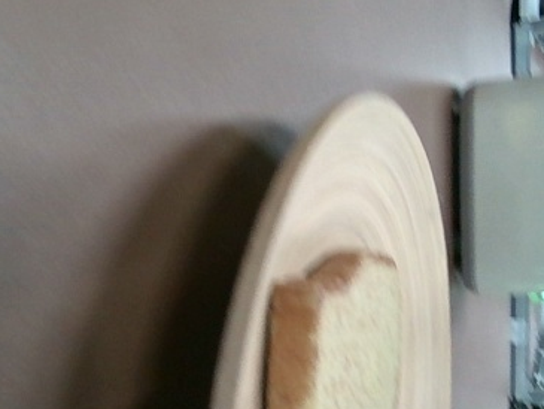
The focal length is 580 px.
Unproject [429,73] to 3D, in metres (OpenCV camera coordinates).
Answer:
(0.152, -0.124, 0.583)

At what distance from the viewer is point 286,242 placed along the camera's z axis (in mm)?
201

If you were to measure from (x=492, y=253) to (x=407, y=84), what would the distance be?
27.4 cm

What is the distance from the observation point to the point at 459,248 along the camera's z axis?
27.98 inches

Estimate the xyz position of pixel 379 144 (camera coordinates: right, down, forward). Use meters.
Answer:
(0.051, -0.028, 0.286)

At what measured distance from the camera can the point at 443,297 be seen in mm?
424

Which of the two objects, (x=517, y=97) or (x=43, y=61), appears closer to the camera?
(x=43, y=61)

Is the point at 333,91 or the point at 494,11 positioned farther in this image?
the point at 494,11

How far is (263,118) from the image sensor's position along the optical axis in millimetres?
263

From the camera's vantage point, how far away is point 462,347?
731 millimetres

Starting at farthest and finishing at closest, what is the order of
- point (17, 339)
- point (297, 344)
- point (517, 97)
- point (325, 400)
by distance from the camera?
point (517, 97) → point (325, 400) → point (297, 344) → point (17, 339)

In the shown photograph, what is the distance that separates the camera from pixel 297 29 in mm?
300

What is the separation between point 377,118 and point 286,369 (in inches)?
5.00

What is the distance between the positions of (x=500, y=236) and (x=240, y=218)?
1.664 feet

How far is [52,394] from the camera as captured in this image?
5.76 inches

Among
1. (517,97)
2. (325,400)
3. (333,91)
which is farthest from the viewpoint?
(517,97)

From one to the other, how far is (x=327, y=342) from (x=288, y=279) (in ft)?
0.11

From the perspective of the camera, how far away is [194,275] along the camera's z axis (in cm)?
20.8

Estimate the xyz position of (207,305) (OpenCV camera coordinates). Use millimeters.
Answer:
(-24, 38, 216)

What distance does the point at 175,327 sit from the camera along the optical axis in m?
0.20

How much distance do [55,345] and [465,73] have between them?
721 millimetres

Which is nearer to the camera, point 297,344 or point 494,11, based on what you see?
point 297,344

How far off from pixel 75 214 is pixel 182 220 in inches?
2.01
